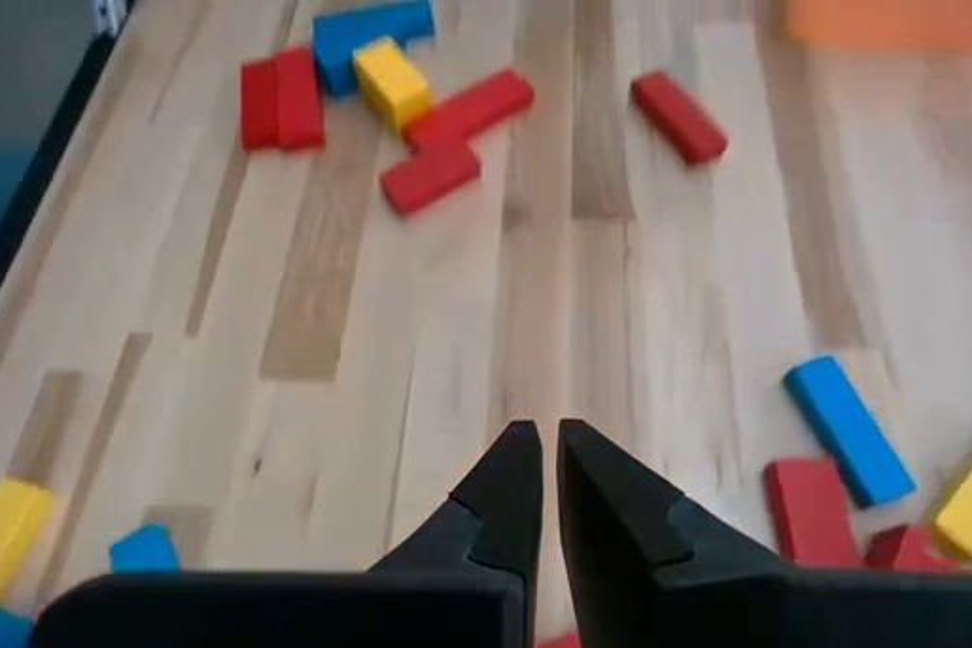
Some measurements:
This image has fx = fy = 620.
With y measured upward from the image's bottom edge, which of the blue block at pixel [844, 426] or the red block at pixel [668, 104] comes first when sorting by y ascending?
The blue block.
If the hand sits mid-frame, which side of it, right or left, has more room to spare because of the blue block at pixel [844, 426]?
Left.
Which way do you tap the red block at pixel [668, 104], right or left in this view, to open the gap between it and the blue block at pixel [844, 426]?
Left.
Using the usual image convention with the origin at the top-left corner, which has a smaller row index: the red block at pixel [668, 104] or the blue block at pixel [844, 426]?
The red block.
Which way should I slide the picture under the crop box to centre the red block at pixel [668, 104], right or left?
Left.
